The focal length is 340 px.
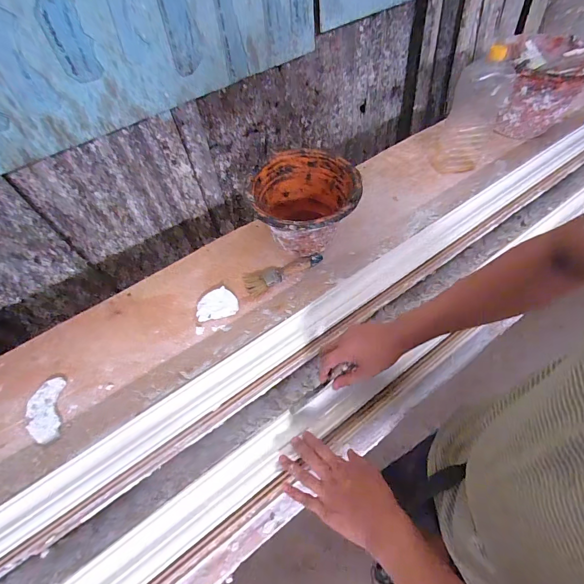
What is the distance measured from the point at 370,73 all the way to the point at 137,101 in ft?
3.309

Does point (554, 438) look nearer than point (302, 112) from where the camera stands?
Yes

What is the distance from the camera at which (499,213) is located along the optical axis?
2.680ft

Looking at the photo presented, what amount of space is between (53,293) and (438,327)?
1323 mm

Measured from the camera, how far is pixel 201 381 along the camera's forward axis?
0.600m

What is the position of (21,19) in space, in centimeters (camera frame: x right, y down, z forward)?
(-55.4, -55.8, 69.4)

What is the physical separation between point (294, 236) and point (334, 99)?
3.016 ft

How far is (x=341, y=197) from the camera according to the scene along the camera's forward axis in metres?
0.805

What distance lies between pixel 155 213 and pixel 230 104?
470mm

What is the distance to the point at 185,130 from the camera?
108.9 centimetres

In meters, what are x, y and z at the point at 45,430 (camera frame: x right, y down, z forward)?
(-0.452, 0.254, 0.620)

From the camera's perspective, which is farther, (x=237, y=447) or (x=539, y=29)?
(x=539, y=29)

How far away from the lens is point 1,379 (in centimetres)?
68.8

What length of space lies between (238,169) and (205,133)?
0.672 feet

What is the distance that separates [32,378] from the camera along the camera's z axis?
0.687 m

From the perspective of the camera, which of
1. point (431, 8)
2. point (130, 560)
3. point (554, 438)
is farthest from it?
point (431, 8)

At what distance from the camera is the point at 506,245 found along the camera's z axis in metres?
0.809

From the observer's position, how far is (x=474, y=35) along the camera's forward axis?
1.238 meters

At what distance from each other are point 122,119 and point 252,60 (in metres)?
0.433

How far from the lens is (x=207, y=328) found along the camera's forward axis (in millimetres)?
734

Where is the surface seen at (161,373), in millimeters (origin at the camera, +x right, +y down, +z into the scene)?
(-264, 165, 687)

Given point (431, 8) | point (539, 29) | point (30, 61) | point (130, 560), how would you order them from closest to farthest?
point (130, 560)
point (30, 61)
point (431, 8)
point (539, 29)

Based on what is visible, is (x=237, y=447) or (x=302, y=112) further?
(x=302, y=112)
